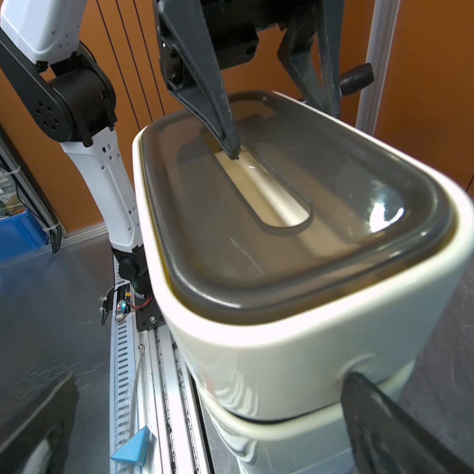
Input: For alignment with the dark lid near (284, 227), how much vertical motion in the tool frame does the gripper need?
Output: 1.6 inches up
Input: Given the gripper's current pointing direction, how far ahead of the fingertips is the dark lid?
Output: 1.4 inches
